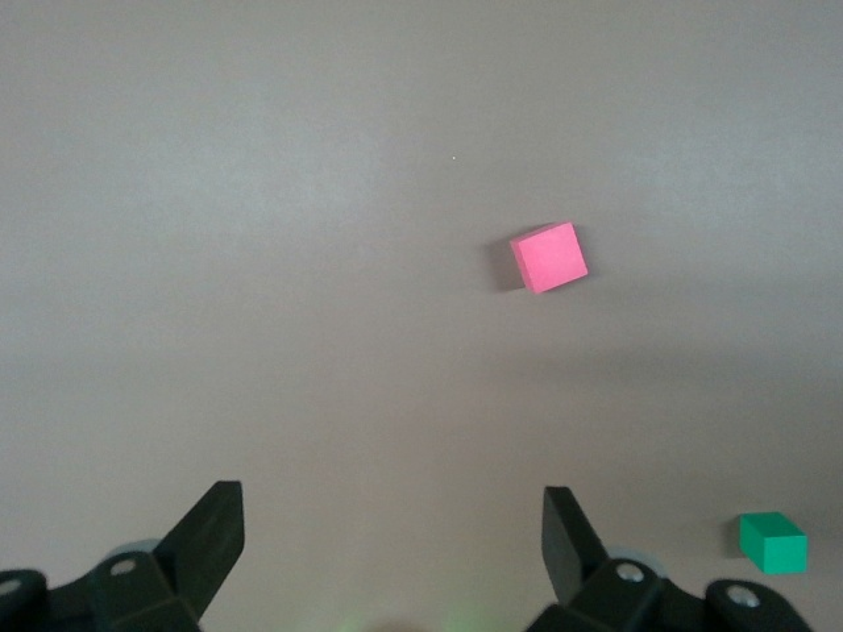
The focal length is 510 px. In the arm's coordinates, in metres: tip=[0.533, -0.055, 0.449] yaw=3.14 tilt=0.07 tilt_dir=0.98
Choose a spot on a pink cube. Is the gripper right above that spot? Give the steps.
Pink cube: at (548, 256)
Where the gripper would land: (431, 319)
Error right in the image ≈ 0.127 m
Error up in the image ≈ 0.073 m
Image right, in the arm's axes = (cos(yaw), sin(yaw)) = (cos(3.14), sin(3.14)) = (-1.000, 0.002)
Image up, in the arm's axes = (-sin(yaw), cos(yaw)) = (-0.002, -1.000)
Move = error right * image right + error up * image up = 0.127 * (-1.000, 0.002) + 0.073 * (-0.002, -1.000) = (-0.127, -0.073) m
New position = tip + move = (0.533, -0.055) + (-0.127, -0.073) = (0.406, -0.128) m
Distance to move = sqrt((-0.127)^2 + (-0.073)^2) = 0.146 m
Lined up (within 0.02 m)? 0.146 >= 0.02, so no
